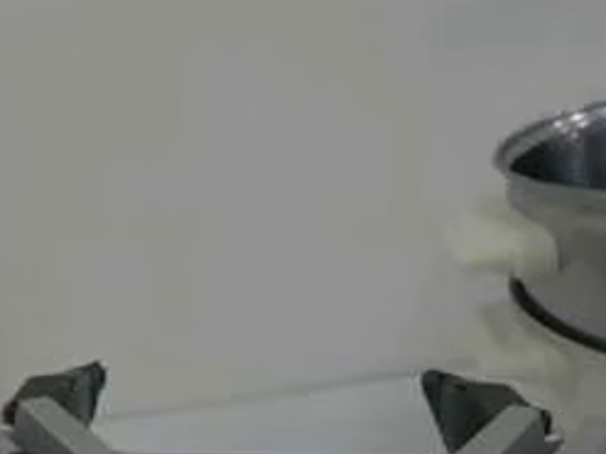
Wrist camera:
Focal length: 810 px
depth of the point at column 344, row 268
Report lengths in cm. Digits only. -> 68.7
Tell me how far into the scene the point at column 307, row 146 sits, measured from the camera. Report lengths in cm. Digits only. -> 66.0
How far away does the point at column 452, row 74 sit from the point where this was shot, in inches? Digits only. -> 25.2
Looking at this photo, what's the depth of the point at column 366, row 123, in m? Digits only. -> 0.653
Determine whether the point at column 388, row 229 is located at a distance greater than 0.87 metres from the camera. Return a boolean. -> False
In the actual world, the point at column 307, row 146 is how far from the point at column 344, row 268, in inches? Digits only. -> 4.3
